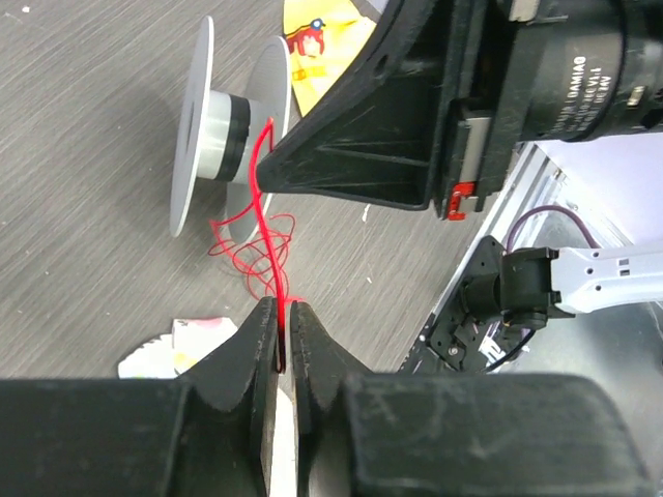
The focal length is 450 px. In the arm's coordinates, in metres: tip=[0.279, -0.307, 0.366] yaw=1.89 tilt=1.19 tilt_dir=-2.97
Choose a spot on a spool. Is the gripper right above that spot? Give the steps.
Spool: pixel (224, 118)
Spot straight below the gripper: (169, 360)
Gap right in the image ~ 0.015 m
Gap up in the image ~ 0.198 m
Image right, in the arm's axes = (cos(yaw), sin(yaw)) = (cos(1.89), sin(1.89)) = (-0.314, 0.949)
Image up, in the arm's axes = (-sin(yaw), cos(yaw)) = (-0.949, -0.314)
Move = gap right * image right + gap up * image up = 0.015 * (-0.314, 0.949) + 0.198 * (-0.949, -0.314) = (-0.193, -0.048) m
New position = tip + move = (0.279, -0.307) + (-0.193, -0.048) = (0.086, -0.355) m
Distance to move = sqrt((-0.193)**2 + (-0.048)**2) = 0.199 m
Lined up (within 0.02 m)? 0.199 >= 0.02, so no
